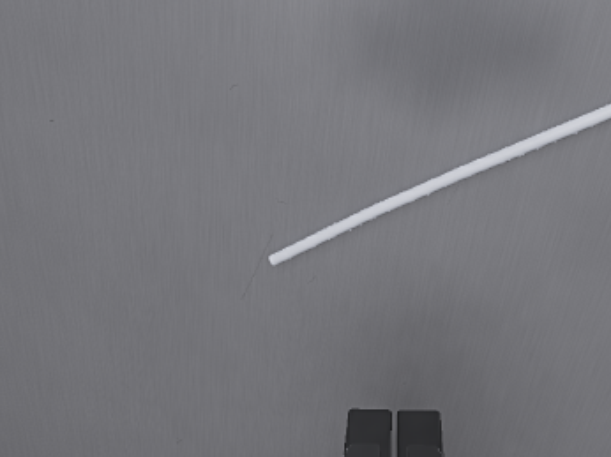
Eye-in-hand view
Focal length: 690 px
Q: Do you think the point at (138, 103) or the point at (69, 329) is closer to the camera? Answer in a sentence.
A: The point at (138, 103) is closer.
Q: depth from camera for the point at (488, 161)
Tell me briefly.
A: Approximately 21.8cm.
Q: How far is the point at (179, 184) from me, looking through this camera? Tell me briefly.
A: Looks like 24.9cm.
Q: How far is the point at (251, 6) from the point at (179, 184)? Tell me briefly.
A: 6.7cm or so.
